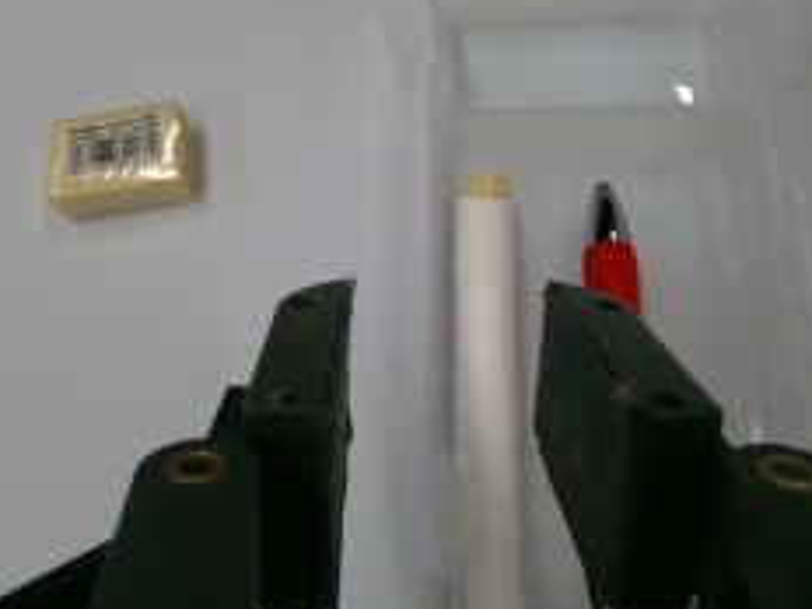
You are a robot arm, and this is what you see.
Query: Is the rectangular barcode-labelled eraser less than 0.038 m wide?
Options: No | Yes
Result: Yes
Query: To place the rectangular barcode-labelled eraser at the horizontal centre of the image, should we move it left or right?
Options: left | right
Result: right
